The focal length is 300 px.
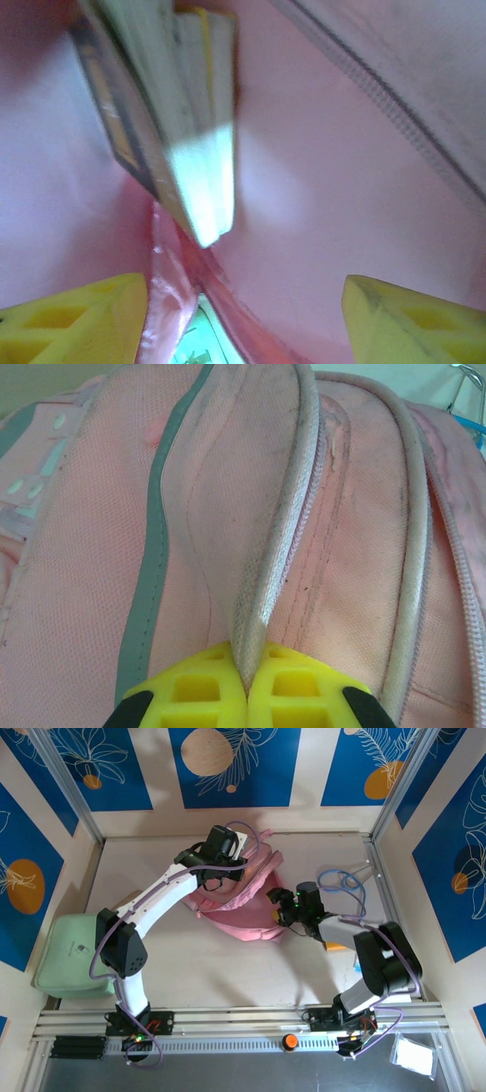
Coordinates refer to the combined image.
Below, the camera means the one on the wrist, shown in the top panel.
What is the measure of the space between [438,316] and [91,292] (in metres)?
0.086

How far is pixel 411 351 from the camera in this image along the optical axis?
0.058m

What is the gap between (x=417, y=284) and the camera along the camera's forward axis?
132mm

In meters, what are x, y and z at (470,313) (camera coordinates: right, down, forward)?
(0.052, 0.030, 0.067)

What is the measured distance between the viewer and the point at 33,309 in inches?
2.67

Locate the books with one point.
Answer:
(182, 145)

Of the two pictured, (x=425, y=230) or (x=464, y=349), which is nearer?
(x=464, y=349)

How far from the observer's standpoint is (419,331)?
60mm

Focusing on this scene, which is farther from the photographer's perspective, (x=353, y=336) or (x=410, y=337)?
(x=353, y=336)

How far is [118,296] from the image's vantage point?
7.5 cm

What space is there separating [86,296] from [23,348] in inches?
0.65

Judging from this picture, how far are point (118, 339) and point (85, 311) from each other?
11 mm

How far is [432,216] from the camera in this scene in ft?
0.380

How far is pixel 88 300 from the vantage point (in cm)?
7.3

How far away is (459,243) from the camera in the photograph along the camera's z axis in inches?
4.32

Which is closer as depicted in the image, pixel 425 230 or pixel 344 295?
pixel 344 295

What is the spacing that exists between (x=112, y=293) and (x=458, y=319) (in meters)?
0.082

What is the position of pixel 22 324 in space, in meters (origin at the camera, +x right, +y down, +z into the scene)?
(-0.046, 0.031, 0.063)
